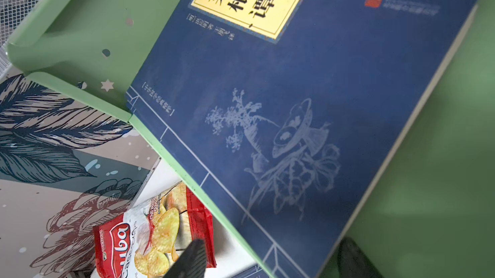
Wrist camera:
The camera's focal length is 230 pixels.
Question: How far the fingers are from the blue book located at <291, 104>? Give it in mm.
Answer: 61 mm

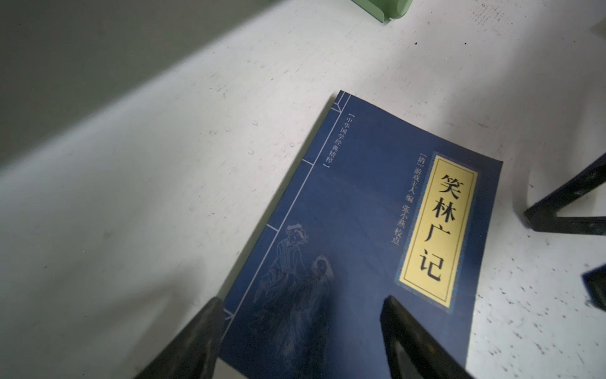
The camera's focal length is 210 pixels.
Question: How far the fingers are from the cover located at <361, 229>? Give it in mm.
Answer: 60 mm

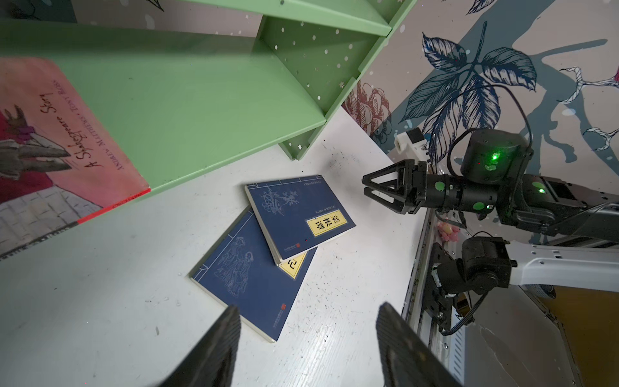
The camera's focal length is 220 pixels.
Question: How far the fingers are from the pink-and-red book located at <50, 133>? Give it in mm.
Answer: 215 mm

